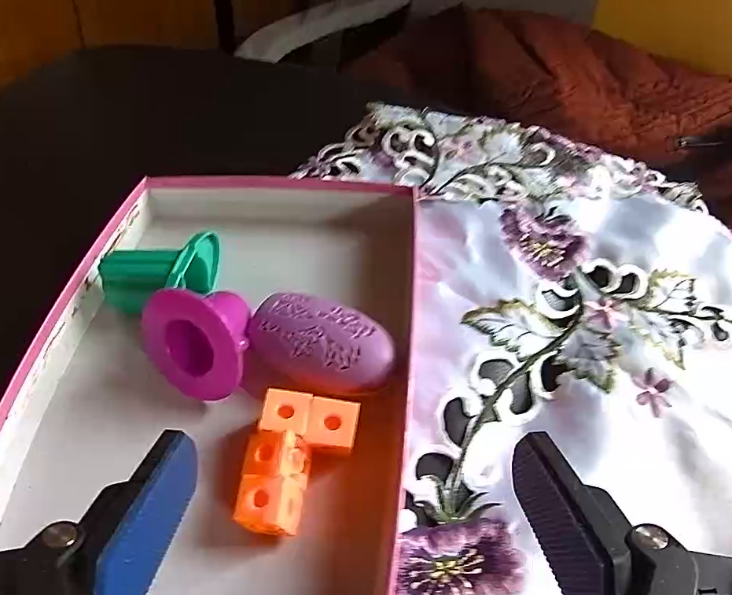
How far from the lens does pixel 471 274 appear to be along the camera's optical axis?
27.7cm

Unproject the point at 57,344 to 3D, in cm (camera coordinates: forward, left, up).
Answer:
(22.6, 17.0, -2.5)

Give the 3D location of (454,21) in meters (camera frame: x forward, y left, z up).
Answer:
(0.706, -0.151, 0.461)

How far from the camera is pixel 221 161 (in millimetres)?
371

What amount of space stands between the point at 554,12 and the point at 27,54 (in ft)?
3.272

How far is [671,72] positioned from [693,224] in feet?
1.478

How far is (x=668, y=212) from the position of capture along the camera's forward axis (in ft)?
1.101

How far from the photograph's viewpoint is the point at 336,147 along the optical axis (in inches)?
14.86

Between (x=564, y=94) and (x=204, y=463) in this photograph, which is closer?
(x=204, y=463)

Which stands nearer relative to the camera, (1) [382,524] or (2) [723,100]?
(1) [382,524]

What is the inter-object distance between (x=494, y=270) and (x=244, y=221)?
163 mm

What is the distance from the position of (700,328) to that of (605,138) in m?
0.319

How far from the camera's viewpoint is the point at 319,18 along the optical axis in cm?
69.5

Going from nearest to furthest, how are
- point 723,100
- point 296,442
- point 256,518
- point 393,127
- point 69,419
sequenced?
point 256,518 < point 296,442 < point 69,419 < point 393,127 < point 723,100

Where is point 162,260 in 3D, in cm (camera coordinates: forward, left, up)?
(23.6, 10.6, 2.0)

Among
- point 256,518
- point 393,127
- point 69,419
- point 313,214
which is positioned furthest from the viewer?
point 393,127

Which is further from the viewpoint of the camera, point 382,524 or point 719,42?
point 719,42

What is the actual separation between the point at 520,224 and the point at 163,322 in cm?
23.0

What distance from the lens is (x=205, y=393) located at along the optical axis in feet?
0.704

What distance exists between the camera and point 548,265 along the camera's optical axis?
28.9cm

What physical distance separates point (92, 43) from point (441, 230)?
93.0 centimetres

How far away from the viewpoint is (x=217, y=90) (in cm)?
46.9

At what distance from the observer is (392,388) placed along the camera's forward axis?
8.20 inches
